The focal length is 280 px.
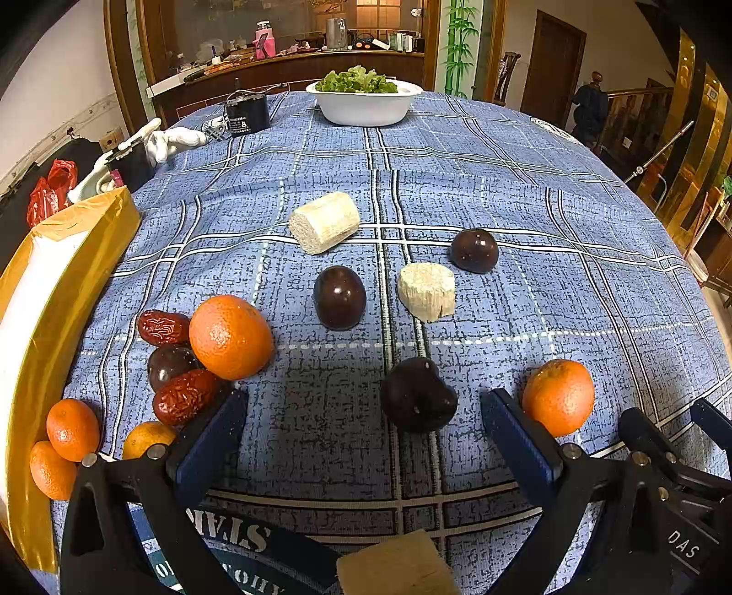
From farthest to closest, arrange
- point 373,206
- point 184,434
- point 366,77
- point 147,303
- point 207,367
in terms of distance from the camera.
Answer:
point 366,77
point 373,206
point 147,303
point 207,367
point 184,434

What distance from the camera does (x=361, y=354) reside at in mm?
122

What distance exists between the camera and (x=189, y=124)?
1.198 ft

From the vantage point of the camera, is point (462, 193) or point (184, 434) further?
point (462, 193)

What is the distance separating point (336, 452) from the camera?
9.7 cm

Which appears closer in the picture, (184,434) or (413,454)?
(184,434)

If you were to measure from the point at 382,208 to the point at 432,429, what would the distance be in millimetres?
145

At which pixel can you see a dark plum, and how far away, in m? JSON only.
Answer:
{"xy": [417, 394], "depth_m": 0.092}

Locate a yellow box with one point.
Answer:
(41, 320)

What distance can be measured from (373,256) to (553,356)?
0.368 feet

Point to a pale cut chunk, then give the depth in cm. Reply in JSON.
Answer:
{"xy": [426, 291], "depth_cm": 12.4}

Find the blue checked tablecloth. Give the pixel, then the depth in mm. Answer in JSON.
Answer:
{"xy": [525, 192], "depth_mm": 197}

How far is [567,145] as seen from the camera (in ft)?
1.049

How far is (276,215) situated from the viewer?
0.591 feet

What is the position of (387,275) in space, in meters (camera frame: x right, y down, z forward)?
(0.012, -0.017, 0.149)

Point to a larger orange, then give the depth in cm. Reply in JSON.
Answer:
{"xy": [229, 336], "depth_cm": 9.4}

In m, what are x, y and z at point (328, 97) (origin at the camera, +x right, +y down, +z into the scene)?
(-0.042, -0.242, 0.256)

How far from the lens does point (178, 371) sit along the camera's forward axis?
0.095 meters

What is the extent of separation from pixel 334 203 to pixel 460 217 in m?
0.091

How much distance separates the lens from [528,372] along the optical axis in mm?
115

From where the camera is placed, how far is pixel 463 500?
8.4 cm

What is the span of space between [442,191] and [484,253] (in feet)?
0.271
